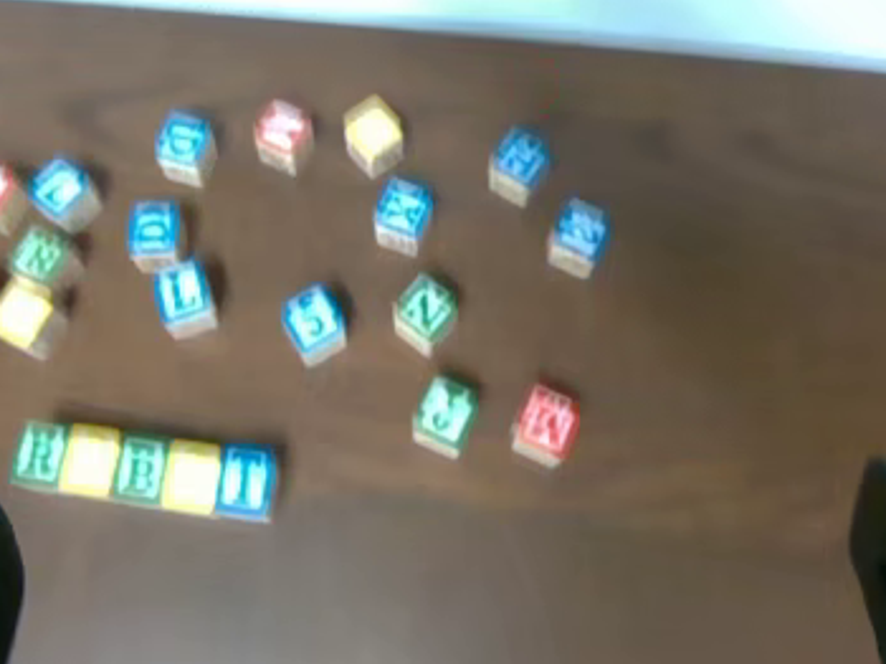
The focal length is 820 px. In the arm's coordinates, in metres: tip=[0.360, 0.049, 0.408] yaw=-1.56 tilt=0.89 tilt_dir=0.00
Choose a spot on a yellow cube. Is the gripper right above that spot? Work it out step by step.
Yellow cube: at (94, 442)
Going straight down, the gripper lands at: (407, 629)
Gap right in the picture: about -0.184 m
Gap up in the picture: about 0.098 m
Picture right, in the arm's axes = (cos(yaw), sin(yaw)) = (cos(-1.56), sin(-1.56)) = (0.011, -1.000)
Picture up, in the arm's axes = (-sin(yaw), cos(yaw)) = (1.000, 0.011)
Move = gap right * picture right + gap up * picture up = -0.184 * (0.011, -1.000) + 0.098 * (1.000, 0.011) = (0.096, 0.185) m
Goal = tip + move = (0.360, 0.049) + (0.096, 0.185) = (0.456, 0.234) m
Distance to move = sqrt(0.096^2 + 0.185^2) = 0.208 m
Lined up (within 0.02 m)? 0.208 >= 0.02, so no
